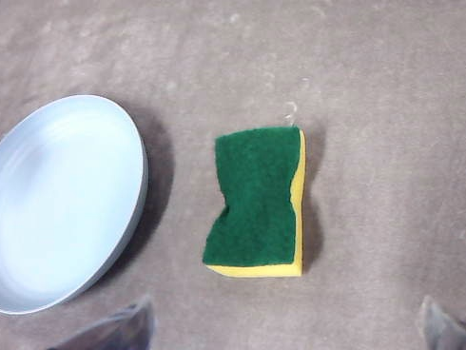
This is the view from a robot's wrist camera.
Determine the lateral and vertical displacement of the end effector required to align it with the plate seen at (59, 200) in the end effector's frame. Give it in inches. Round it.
left 8 inches; down 2 inches
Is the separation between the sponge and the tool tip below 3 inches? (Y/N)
N
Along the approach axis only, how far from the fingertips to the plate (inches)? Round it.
approx. 10 inches
